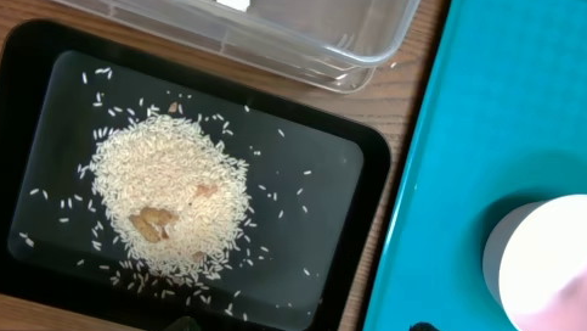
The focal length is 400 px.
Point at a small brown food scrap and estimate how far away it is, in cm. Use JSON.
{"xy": [147, 229], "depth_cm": 30.5}
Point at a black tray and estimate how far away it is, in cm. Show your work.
Pixel: (44, 117)
Edge pixels: (130, 324), (207, 74)
Apparent size = √((207 − 130)² + (324 − 74)²) = 262 px
Actual size ≈ 19.7 cm
Distance = focal length × actual size ÷ apparent size = 400 × 19.7 ÷ 262 = 30.1 cm
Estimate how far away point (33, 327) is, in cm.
30.9
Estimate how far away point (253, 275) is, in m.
0.32
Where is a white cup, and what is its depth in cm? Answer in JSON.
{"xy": [565, 259], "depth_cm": 33.1}
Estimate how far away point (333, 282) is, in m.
0.32
